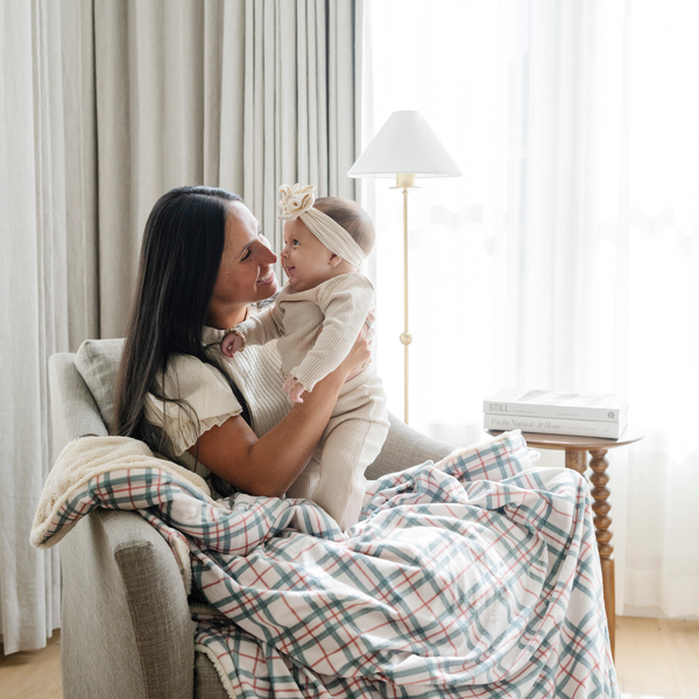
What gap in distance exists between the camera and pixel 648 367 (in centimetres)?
223

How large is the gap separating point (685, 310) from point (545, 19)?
3.32 feet

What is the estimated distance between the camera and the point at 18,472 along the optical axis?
197 centimetres

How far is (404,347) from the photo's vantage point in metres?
2.16

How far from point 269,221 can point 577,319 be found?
1.06 metres

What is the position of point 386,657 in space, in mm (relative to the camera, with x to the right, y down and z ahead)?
(50, 419, 948)

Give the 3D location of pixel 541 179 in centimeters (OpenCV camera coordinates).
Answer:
(62, -55, 225)

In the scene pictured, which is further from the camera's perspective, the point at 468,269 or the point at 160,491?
the point at 468,269

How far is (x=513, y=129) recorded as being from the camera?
88.4 inches

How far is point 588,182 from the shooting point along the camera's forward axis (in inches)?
86.8

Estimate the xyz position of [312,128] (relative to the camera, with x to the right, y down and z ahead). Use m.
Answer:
(-0.12, -0.72, 2.29)

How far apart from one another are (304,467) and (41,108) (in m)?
1.41

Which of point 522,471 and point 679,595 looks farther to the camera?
point 679,595

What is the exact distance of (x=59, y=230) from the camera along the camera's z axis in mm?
2137

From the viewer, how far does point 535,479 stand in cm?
133

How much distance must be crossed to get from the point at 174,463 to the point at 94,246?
1.49 m

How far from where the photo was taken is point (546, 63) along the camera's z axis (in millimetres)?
2191

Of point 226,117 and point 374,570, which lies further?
point 226,117

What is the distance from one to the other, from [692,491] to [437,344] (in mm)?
932

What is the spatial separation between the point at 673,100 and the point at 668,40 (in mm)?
180

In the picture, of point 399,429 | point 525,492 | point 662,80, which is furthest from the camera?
point 662,80

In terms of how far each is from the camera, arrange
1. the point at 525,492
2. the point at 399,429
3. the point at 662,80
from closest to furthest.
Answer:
1. the point at 525,492
2. the point at 399,429
3. the point at 662,80

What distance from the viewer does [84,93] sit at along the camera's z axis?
2.39 meters
